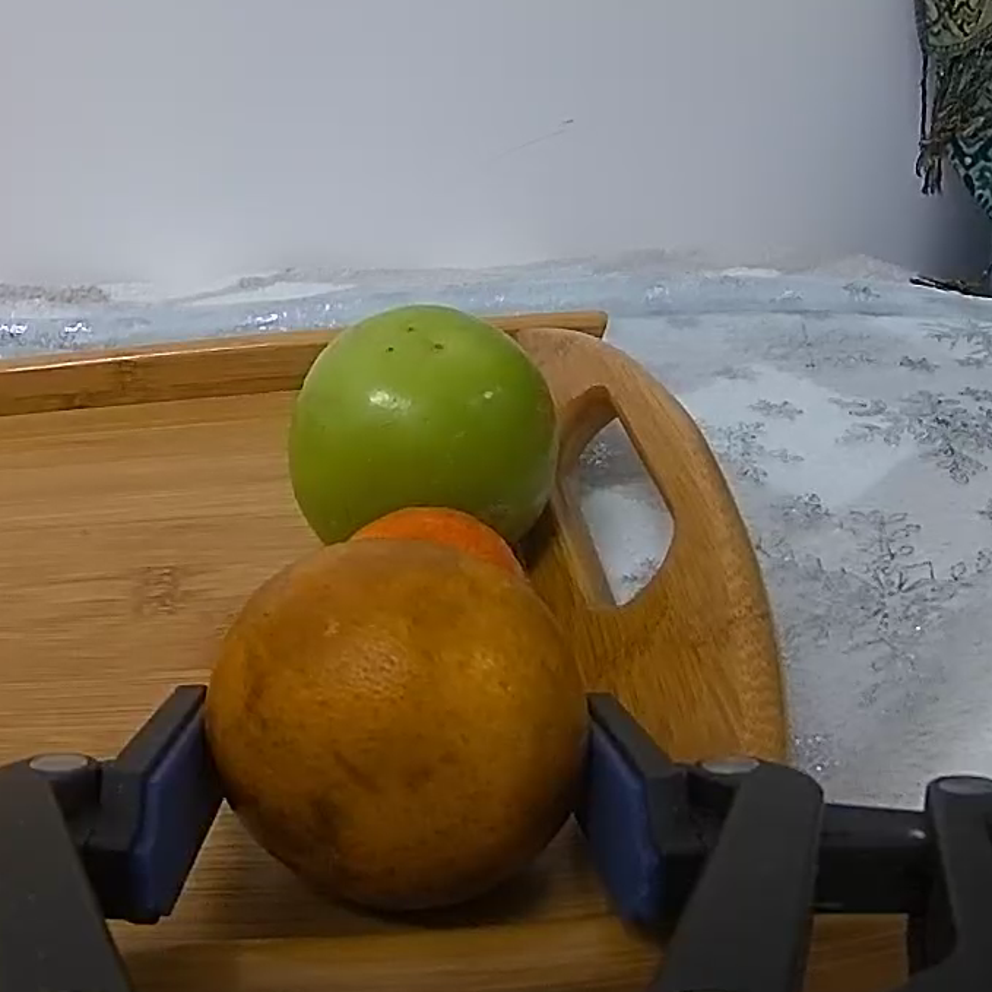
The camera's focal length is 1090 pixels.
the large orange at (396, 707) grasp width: 4.3 cm
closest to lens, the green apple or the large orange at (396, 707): the large orange
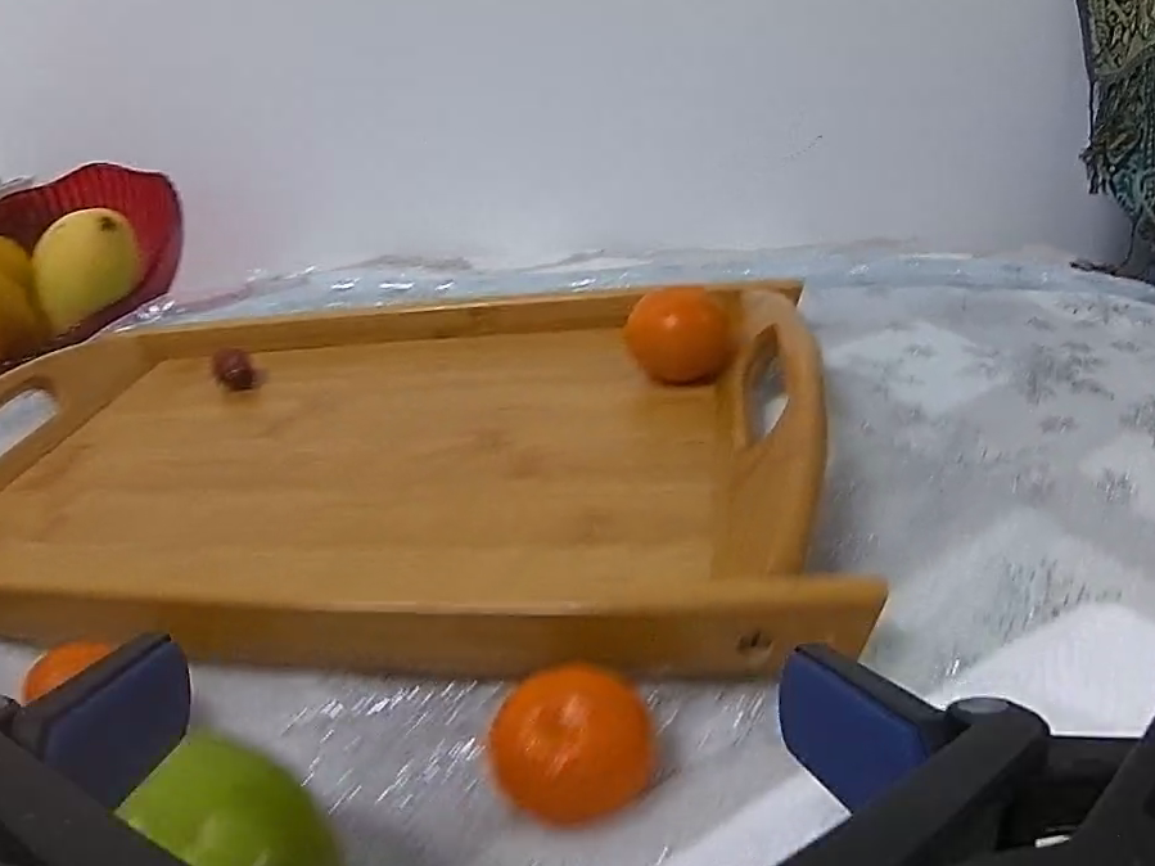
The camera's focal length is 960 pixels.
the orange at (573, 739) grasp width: 3.6 cm
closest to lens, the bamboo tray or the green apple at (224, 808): the green apple
